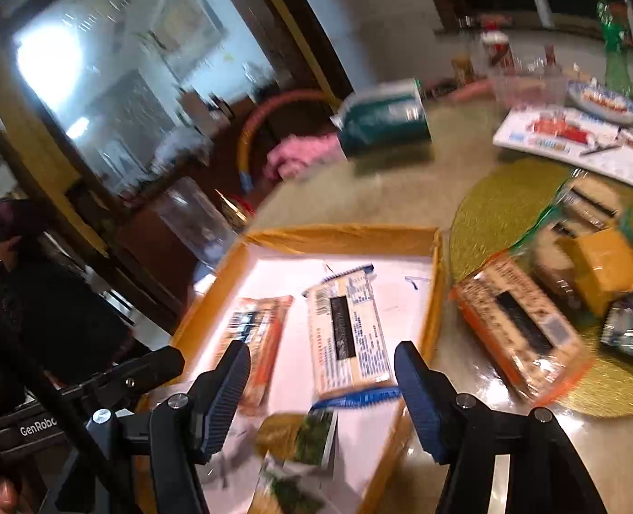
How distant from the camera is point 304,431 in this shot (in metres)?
0.152

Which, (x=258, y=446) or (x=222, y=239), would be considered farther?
(x=222, y=239)

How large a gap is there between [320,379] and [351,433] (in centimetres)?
4.4

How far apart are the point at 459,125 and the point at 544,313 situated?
426 millimetres

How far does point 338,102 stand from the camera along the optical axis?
1.380m

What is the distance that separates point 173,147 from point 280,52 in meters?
0.820

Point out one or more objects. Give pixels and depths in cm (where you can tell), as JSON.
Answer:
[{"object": "orange-walled box", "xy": [343, 237], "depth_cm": 26.1}, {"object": "blue-edged cracker pack", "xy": [348, 337], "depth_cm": 19.6}, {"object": "orange-edged cracker pack", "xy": [252, 342]}, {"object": "gold mat", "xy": [499, 209], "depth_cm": 24.9}]

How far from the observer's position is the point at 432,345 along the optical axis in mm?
172

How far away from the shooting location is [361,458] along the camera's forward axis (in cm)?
14.8

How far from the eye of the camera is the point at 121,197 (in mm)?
999

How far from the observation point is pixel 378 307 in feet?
0.743

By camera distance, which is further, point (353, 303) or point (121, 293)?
point (121, 293)

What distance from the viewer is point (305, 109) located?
4.466 feet

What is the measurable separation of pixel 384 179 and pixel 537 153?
0.237m

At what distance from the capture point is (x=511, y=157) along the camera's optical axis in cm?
30.5

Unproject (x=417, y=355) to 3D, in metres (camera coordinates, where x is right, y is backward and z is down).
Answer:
(0.038, -0.098, 0.037)

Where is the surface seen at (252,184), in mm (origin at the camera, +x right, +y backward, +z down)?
(-283, -1198, -323)

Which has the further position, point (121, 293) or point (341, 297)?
point (121, 293)
